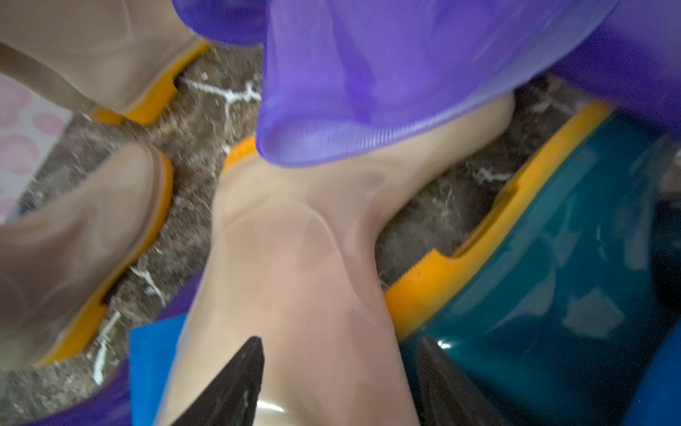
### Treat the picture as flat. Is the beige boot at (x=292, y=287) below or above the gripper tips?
above

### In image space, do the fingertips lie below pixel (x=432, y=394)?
no

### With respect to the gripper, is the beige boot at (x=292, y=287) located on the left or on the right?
left

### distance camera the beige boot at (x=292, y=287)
approximately 5.1 inches

